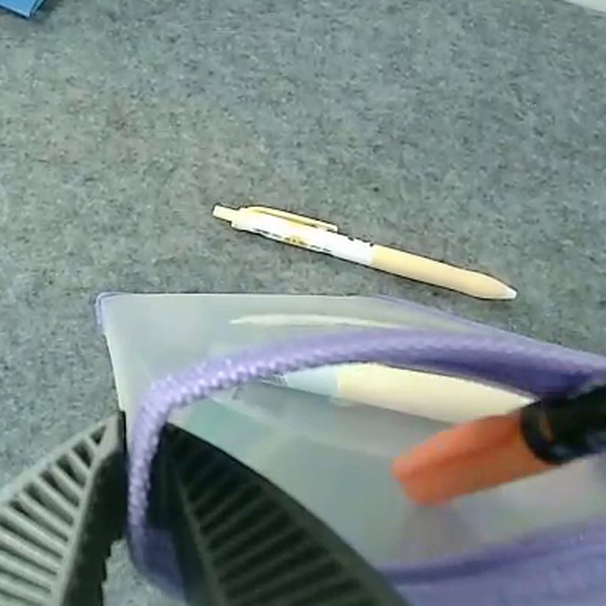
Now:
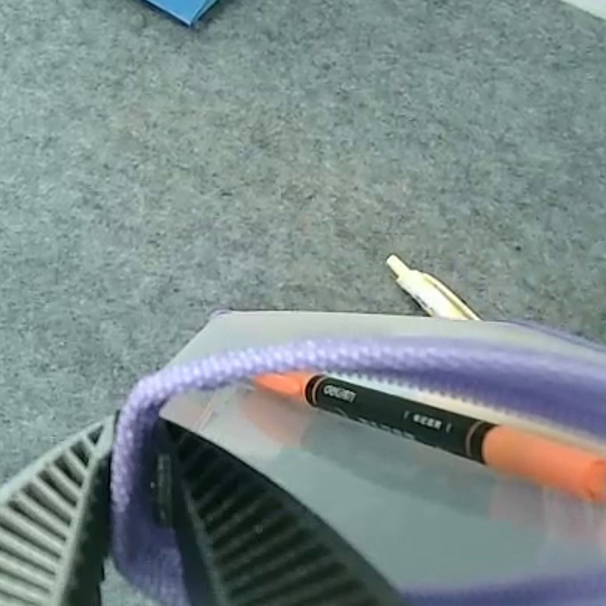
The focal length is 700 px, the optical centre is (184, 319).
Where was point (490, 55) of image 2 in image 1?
[328, 7]
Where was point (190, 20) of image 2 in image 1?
[28, 12]
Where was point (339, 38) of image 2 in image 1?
[181, 9]
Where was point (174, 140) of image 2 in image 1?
[30, 134]
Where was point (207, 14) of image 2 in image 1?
[46, 4]
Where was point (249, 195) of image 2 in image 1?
[111, 177]
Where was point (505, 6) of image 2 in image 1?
out of view
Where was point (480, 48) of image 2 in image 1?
[318, 2]
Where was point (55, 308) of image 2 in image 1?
out of view
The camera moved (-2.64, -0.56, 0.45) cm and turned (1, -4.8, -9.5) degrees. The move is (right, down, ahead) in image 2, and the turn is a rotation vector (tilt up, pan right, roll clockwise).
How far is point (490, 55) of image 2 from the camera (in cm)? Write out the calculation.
Same point in image 1: (328, 7)
Lens distortion: small
Without the rotation = (328, 7) rotated by (-1, 4.8, 9.5) degrees = (439, 47)
Shift in x = 439 - 490 = -51 px
Pixels from centre = 439 - 184 = 255 px
Depth = (focal length * move right - pixels from centre * move ahead) / shift = (700 * (-2.64) - 255 * 0.45) / (-51) = (-1848 - 114.75) / (-51) = -1962.75 / (-51) = 38.5 cm
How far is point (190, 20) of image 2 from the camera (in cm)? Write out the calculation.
Same point in image 1: (28, 12)
Lens distortion: small
Without the rotation = (28, 12) rotated by (-1, 4.8, 9.5) degrees = (140, 14)
Shift in x = 140 - 190 = -50 px
Pixels from centre = 140 - 184 = -44 px
Depth = (focal length * move right - pixels from centre * move ahead) / shift = (700 * (-2.64) - (-44) * 0.45) / (-50) = (-1848 - (-19.8)) / (-50) = -1828.2 / (-50) = 36.6 cm
